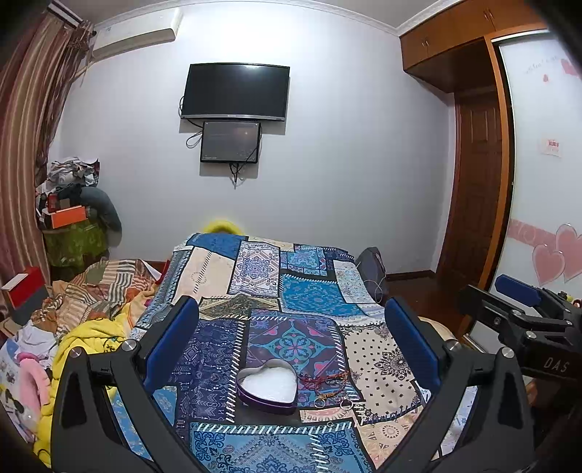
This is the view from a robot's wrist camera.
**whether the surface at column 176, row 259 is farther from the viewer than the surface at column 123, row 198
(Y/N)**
N

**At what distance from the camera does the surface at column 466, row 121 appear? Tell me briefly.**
The surface at column 466, row 121 sits about 147 cm away.

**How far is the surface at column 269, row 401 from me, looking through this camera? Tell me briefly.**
Approximately 25 cm.

